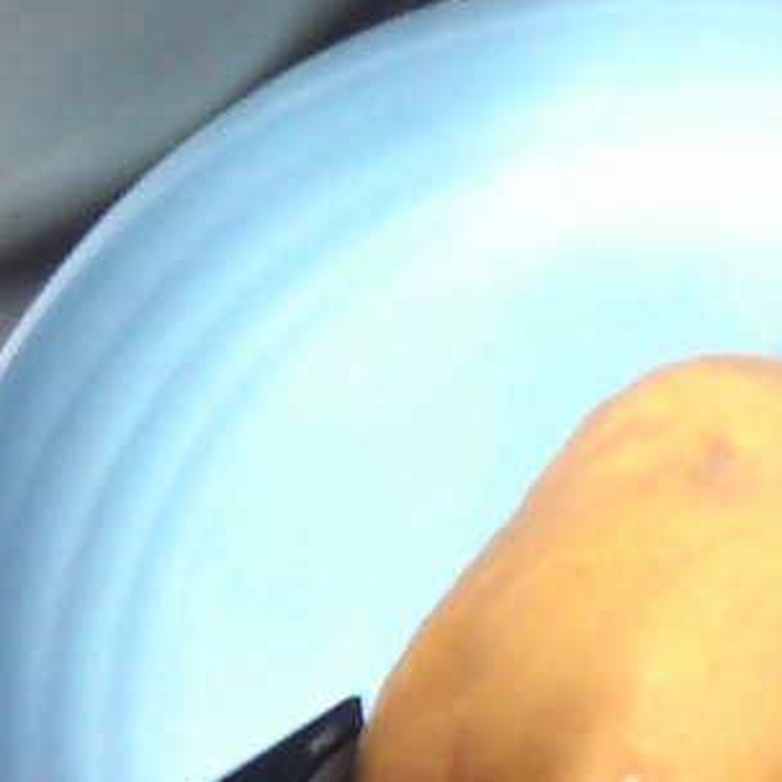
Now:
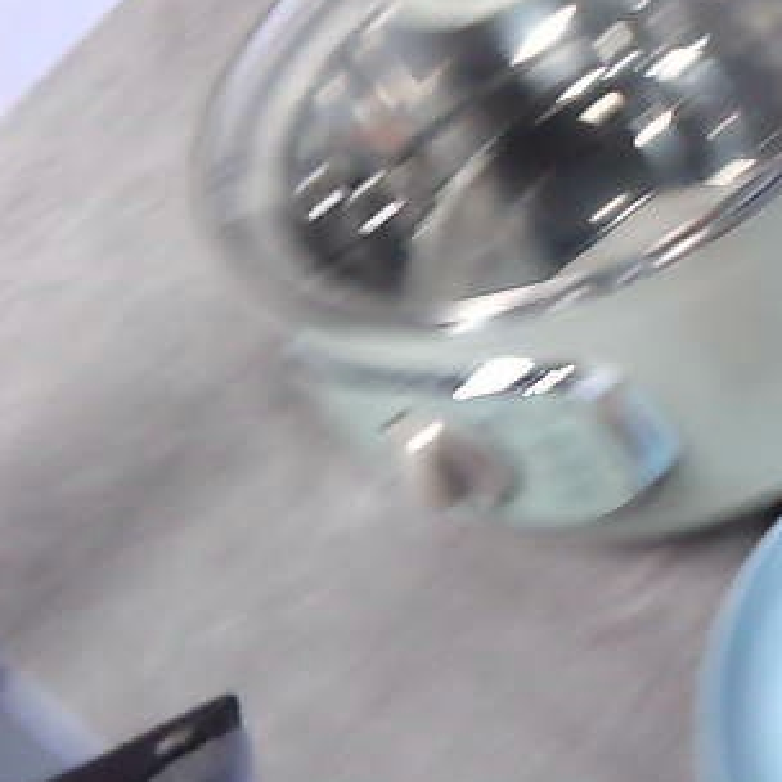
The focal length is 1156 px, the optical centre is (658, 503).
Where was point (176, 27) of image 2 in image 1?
out of view
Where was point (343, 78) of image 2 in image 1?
out of view
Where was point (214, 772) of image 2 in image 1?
on the gripper
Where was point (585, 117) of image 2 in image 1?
out of view
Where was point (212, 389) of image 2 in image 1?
out of view
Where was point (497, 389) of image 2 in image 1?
out of view
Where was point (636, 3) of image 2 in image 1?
out of view
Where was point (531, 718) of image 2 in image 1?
out of view
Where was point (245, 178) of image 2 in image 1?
out of view
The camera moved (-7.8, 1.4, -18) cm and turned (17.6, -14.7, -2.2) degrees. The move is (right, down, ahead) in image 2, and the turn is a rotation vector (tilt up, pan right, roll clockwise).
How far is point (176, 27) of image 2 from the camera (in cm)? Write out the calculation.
Same point in image 1: out of view, so can't triangulate
Depth ~ 75.0 cm
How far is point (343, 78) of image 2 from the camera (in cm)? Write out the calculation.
Same point in image 1: out of view, so can't triangulate
Depth ~ 42.1 cm
